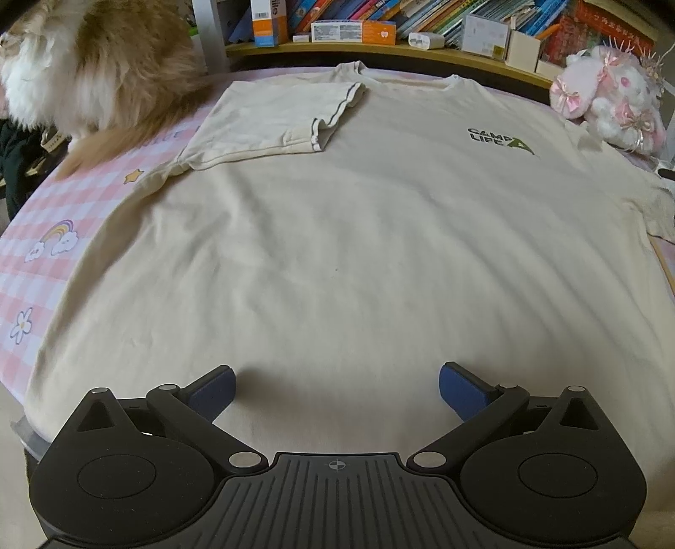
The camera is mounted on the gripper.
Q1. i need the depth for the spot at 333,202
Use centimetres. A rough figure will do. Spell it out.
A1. Twenty-two centimetres

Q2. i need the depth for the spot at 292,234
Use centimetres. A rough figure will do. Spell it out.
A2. Twenty centimetres

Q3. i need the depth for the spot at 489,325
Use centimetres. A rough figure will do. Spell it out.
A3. Sixteen centimetres

